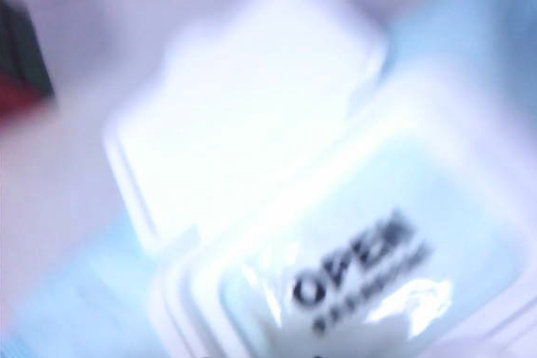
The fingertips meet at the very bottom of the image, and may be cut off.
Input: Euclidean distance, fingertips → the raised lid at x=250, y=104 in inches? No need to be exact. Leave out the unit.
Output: 3
